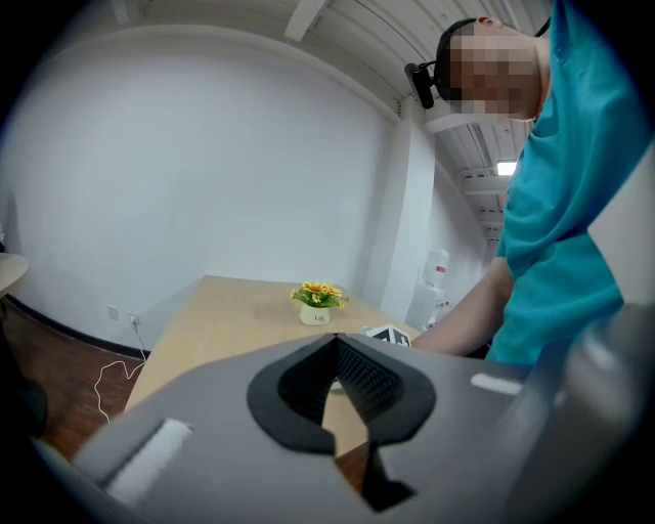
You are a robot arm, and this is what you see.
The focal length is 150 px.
Prompt: What's the camera's distance to the point at x=290, y=295?
A) 85.6 centimetres
B) 177.4 centimetres
Response: A

Prompt: How far does the point at x=459, y=266 lie from the point of view of this shot?
A) 746.2 centimetres
B) 467.8 centimetres
C) 183.8 centimetres
D) 293.3 centimetres
Response: D

Prompt: If I'm looking through this camera, how far away is the point at x=225, y=171?
A) 583.4 centimetres
B) 76.6 centimetres
C) 150.7 centimetres
D) 296.5 centimetres
Response: B

Prompt: Which of these two is further from the camera: the point at x=367, y=391, the point at x=387, y=297?
A) the point at x=387, y=297
B) the point at x=367, y=391
Response: A

Prompt: Is the point at x=438, y=142 at less than 80 centimetres from the camera?
A) No
B) Yes
Response: A

Prompt: Compute the depth of the point at x=272, y=182 in camera coordinates.
A) 136.7 centimetres
B) 92.2 centimetres
C) 62.1 centimetres
Response: B

